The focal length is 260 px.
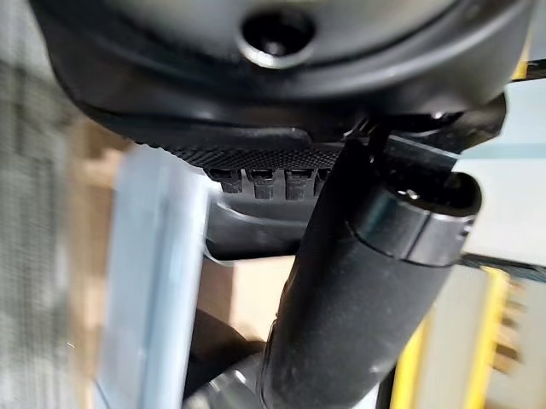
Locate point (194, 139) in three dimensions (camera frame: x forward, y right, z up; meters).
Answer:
(0.062, -0.022, 0.018)

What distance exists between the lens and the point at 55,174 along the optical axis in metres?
0.471

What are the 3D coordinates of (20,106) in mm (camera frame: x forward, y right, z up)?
(422, -441, 182)

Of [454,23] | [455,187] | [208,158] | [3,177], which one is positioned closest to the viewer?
[454,23]

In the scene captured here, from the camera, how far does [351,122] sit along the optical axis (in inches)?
2.26

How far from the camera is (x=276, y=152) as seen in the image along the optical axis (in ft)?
0.253

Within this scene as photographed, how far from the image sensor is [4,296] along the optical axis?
45.0cm

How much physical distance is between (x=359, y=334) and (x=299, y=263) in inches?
1.01

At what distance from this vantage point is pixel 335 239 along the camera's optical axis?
66 mm

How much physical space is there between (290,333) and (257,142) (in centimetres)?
5.9

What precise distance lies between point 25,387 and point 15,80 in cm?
56.5

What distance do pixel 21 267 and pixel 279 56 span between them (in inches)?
25.24

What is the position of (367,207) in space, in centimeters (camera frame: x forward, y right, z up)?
(6.0, 1.9, 0.2)

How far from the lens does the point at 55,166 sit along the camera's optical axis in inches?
18.45

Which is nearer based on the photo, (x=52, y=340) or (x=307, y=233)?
(x=307, y=233)

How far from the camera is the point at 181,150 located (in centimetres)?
7.2

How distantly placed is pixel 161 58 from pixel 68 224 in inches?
23.70

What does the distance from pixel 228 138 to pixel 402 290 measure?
5.7 cm

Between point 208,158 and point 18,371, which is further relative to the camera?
point 18,371

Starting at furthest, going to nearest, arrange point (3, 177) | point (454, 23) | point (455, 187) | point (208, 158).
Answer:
point (3, 177), point (208, 158), point (455, 187), point (454, 23)

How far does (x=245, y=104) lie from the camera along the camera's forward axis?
5.3 centimetres

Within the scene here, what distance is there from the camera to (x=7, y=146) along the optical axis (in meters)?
0.421

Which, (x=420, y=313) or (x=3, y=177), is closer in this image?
(x=420, y=313)
